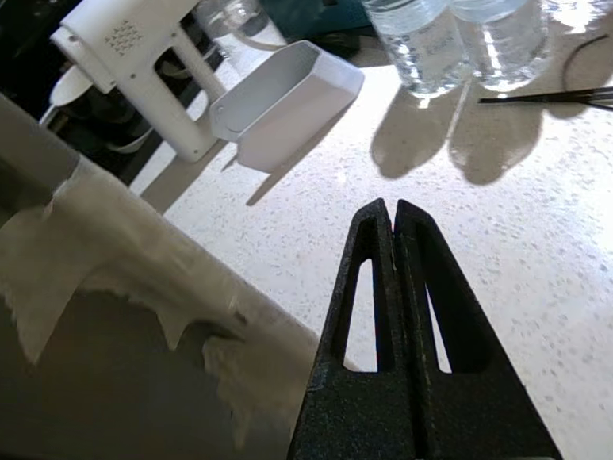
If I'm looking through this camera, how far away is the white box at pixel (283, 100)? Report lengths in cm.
About 53 cm
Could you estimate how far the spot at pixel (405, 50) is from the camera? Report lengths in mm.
About 457 mm
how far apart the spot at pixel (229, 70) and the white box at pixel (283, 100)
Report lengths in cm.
About 22 cm
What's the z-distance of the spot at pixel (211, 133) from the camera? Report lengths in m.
About 0.66 m
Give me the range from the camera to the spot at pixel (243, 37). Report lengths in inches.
About 28 in
